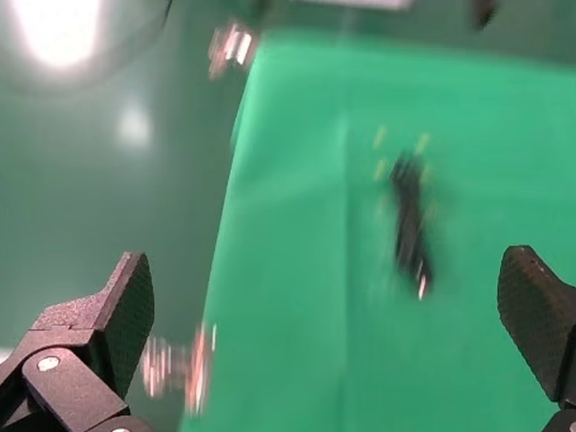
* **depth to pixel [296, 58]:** 0.82 m
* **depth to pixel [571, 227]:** 0.67 m
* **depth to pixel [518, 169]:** 0.72 m
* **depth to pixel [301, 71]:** 0.80 m
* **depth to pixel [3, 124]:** 0.68 m
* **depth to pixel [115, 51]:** 0.79 m
